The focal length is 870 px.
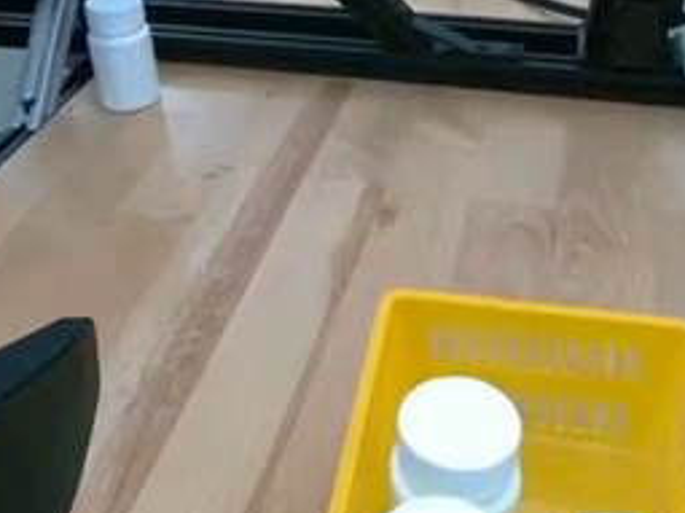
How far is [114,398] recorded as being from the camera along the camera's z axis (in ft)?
1.196

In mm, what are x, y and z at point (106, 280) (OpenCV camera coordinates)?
(-116, 12, 425)

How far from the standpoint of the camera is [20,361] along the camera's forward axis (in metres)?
0.090

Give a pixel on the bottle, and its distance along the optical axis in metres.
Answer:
[122,52], 0.539 metres

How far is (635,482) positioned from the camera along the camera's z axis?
325 millimetres

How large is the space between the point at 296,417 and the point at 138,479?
0.217 ft

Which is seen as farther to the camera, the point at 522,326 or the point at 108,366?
the point at 108,366

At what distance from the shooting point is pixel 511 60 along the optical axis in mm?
558

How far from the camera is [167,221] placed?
0.465 meters

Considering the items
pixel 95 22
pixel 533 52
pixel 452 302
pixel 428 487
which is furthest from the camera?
pixel 533 52

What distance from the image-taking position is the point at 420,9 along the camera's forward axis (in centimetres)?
66.7

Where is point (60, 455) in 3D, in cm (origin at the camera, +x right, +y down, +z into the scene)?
(-3.1, 2.1, 9.5)

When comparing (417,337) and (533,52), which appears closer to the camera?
(417,337)

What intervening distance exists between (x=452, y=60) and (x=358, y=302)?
0.736 feet

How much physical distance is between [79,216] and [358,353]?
0.604 ft

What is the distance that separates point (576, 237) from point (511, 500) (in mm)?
213

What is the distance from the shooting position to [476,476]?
0.809ft

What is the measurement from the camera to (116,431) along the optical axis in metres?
0.352
